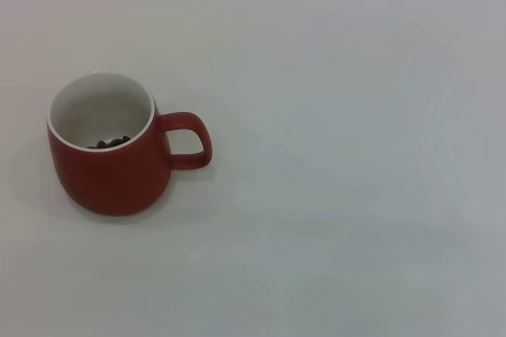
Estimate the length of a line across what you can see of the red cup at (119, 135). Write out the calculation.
Real size ≈ 10.8 cm
Opposite edges: (78, 79), (161, 194)
Apparent size = √((161 − 78)² + (194 − 79)²) = 142 px
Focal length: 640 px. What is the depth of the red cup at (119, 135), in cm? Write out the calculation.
Depth = focal length × real size ÷ apparent size = 640 × 10.8 ÷ 142 = 48.7 cm
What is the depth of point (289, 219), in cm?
53.8
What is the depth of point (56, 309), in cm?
49.2
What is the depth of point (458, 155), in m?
0.57
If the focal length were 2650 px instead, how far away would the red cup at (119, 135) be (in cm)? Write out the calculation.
Depth = focal length × real size ÷ apparent size = 2650 × 10.8 ÷ 142 = 201.5 cm
